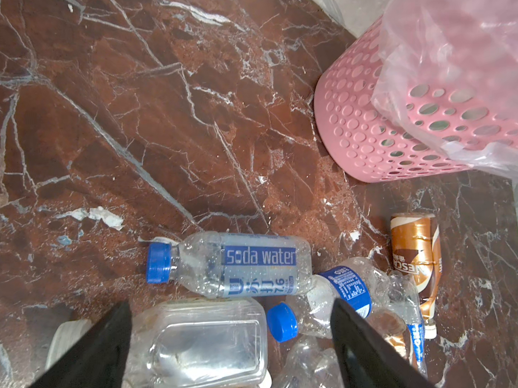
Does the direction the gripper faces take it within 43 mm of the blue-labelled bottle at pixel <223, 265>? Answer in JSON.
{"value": false}
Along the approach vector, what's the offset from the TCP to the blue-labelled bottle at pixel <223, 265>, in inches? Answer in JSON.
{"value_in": 3.8}
